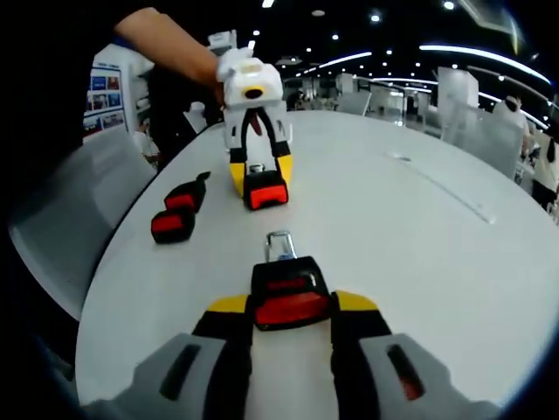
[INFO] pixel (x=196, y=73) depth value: 0.20 meters
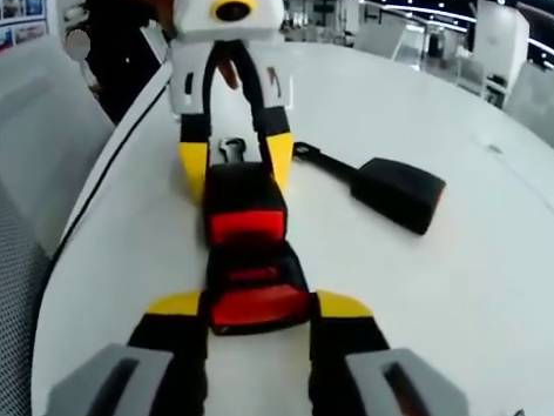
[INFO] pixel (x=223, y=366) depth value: 0.10 meters
